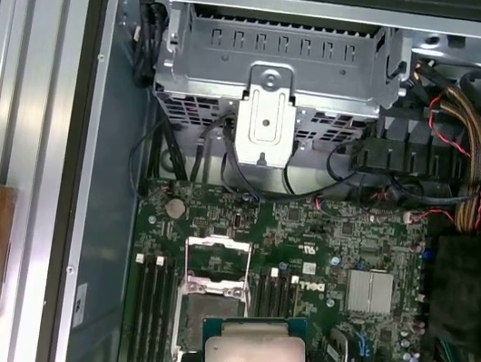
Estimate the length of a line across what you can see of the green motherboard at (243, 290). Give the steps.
Real span: about 30.3 cm
Edge pixels: (127, 287), (417, 296)
Apparent span = sqrt((417 - 127)^2 + (296 - 287)^2) = 290 px
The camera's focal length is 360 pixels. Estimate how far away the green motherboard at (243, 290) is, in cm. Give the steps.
Distance from the camera = focal length * real span / apparent span = 360 * 30.3 / 290 = 37.6 cm
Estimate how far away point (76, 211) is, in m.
0.23
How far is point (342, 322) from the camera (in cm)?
37.2
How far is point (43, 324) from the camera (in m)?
0.22
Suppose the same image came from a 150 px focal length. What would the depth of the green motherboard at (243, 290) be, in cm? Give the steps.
Distance from the camera = focal length * real span / apparent span = 150 * 30.3 / 290 = 15.7 cm
